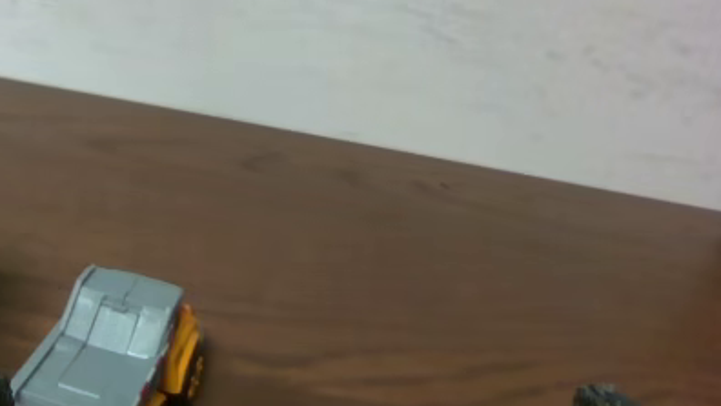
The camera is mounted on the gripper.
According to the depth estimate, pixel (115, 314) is 9.2 inches from the camera.
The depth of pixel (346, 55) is 23.0 inches.
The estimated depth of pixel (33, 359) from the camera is 8.4 inches.
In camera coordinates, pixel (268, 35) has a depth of 22.3 inches.
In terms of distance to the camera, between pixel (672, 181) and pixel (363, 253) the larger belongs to pixel (672, 181).
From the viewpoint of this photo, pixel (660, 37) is 24.1 inches away.
